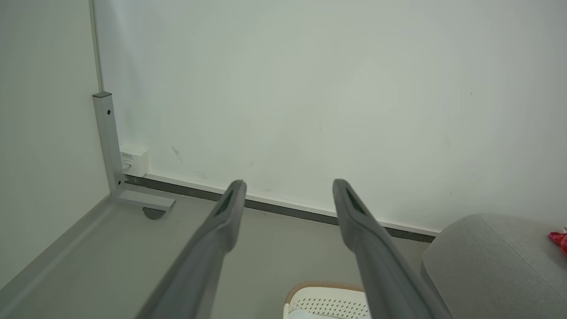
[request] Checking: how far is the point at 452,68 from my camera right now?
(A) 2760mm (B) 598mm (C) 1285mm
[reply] (B) 598mm
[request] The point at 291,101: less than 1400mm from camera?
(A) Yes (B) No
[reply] (A) Yes
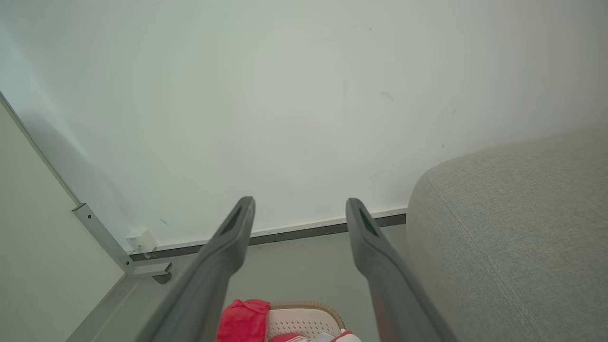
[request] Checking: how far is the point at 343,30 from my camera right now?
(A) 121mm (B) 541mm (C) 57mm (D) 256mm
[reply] (B) 541mm
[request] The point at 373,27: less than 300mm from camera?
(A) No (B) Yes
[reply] (A) No
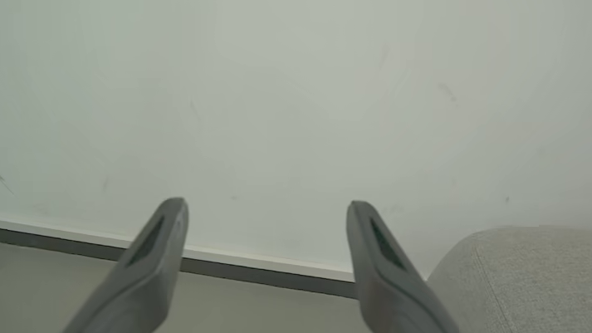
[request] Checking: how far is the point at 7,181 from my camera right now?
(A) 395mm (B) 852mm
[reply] (B) 852mm
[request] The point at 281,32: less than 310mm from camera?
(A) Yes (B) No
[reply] (B) No
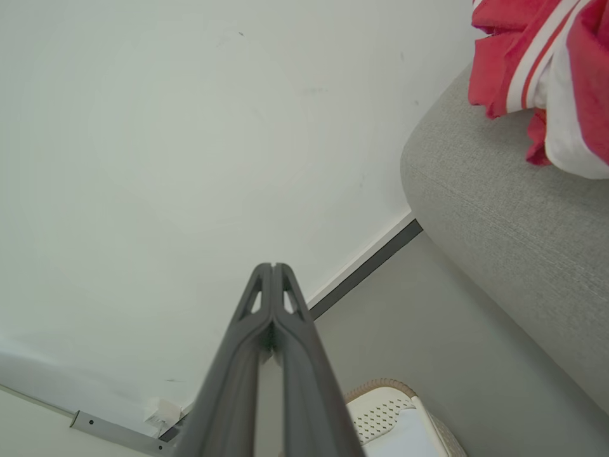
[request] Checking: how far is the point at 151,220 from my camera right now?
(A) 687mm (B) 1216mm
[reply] (A) 687mm
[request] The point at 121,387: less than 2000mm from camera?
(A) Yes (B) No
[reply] (A) Yes
